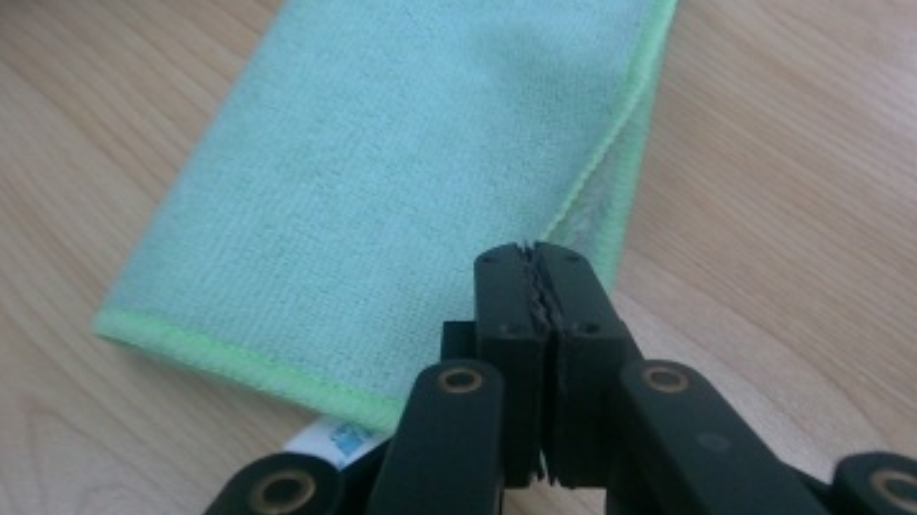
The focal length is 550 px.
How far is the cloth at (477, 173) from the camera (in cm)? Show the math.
Real span ≈ 12.7 cm
Edge pixels: (231, 92), (626, 222)
Span in the image = √((626 − 231)² + (222 − 92)²) = 416 px
Depth = focal length × real span ÷ span in the image = 550 × 12.7 ÷ 416 = 16.8 cm
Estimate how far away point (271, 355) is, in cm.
12.8
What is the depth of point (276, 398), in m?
0.124
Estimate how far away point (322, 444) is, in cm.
11.7
